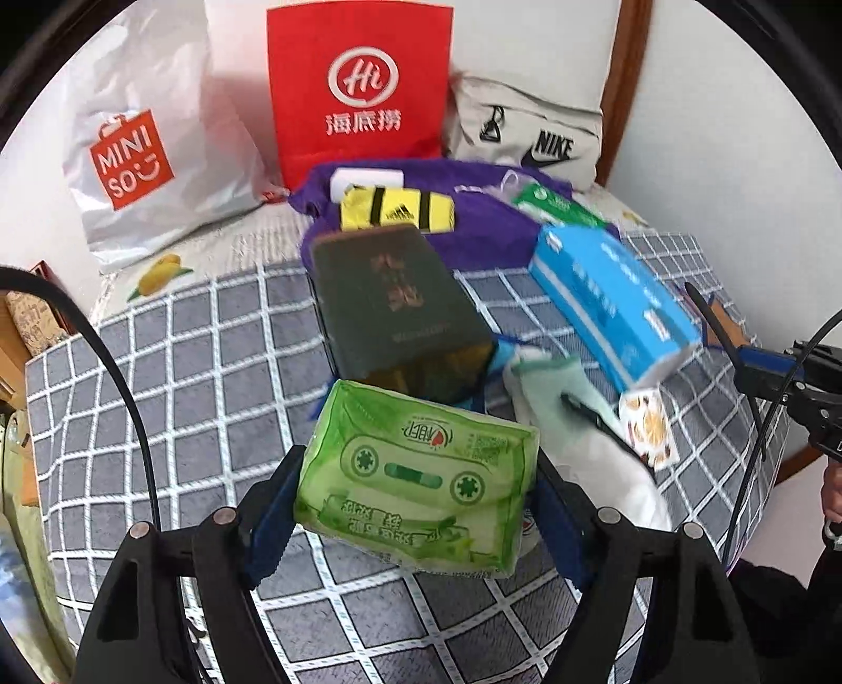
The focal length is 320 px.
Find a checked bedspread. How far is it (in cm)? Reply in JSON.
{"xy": [211, 369], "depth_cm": 20.0}
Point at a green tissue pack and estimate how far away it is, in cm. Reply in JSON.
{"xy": [416, 484], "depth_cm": 9.0}
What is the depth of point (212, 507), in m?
0.147
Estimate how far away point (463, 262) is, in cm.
27.5
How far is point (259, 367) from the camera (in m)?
0.205
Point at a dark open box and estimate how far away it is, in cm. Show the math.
Position in the image: (395, 311)
Opposite edges: (326, 337), (474, 304)
Span in pixels = √((474 - 326)² + (337 - 304)²) = 152 px
Real span ≈ 8.2 cm
Distance from the camera = focal length · real span / span in pixels = 320 · 8.2 / 152 = 17.3 cm
